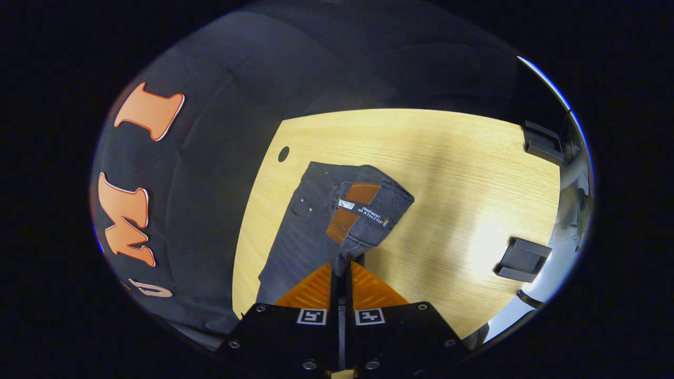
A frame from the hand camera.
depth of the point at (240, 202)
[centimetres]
56.3
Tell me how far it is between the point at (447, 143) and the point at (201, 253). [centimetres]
78.8
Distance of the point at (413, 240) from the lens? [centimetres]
21.1
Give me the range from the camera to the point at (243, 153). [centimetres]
52.4
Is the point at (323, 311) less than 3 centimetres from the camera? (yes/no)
No
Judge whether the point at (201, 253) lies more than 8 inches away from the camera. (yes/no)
Yes
